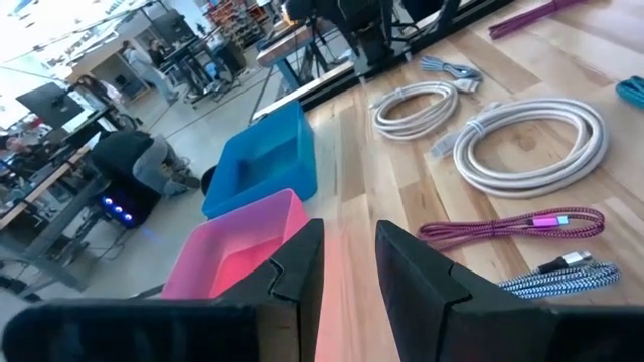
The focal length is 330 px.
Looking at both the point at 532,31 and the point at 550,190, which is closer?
the point at 550,190

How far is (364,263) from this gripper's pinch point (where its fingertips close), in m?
0.28

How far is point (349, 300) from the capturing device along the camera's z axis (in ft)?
1.16

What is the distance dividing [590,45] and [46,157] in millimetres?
4041

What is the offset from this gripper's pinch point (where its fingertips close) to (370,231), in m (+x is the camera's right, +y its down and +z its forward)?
(0.048, 0.041, 0.297)

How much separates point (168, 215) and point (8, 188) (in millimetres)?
1273

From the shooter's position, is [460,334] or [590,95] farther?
[590,95]

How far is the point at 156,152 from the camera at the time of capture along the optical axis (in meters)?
3.28

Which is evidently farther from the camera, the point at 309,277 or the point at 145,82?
the point at 145,82

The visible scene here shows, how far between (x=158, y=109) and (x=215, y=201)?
4.91 m

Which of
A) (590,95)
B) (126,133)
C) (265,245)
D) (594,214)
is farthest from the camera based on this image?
(126,133)

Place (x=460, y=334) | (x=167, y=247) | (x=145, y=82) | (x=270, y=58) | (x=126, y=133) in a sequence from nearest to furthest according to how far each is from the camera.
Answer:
1. (x=460, y=334)
2. (x=270, y=58)
3. (x=167, y=247)
4. (x=126, y=133)
5. (x=145, y=82)

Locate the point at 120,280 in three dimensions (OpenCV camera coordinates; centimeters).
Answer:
(-170.9, 80.6, 270.4)

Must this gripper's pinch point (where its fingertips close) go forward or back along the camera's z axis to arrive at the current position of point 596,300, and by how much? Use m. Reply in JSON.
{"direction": "forward", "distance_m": 0.128}

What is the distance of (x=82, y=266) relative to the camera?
3.08m

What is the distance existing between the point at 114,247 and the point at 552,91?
3.85 m

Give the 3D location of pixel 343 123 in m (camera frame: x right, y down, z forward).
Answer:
(0.038, -0.120, 0.647)

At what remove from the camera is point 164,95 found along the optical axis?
477.9 centimetres

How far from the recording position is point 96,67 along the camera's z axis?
4.30m

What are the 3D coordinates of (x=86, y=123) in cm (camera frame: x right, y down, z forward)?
(-254.5, -64.9, 344.4)

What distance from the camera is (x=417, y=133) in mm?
495

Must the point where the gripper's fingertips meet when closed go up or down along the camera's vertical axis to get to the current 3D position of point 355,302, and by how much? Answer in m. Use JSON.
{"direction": "down", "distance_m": 0.107}

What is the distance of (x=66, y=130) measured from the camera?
3282mm

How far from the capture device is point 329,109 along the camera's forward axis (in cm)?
73.1

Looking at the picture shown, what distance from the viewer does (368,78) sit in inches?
28.74

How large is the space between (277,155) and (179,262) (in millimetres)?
320

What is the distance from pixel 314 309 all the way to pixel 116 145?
3716 millimetres
